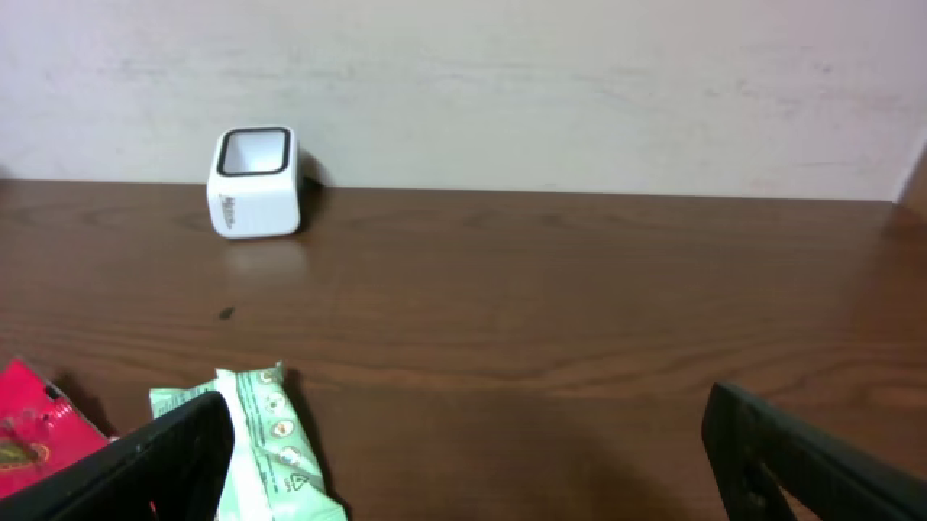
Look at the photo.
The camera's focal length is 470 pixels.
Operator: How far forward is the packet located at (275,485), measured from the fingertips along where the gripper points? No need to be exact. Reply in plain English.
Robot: About 4 inches along the axis.
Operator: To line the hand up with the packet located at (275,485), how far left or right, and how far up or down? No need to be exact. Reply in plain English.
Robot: About 4 inches left and 5 inches down.
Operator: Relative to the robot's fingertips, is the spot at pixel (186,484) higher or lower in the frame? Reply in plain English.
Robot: In the frame, the spot at pixel (186,484) appears lower than the robot's fingertips.
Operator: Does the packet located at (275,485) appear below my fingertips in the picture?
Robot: Yes.
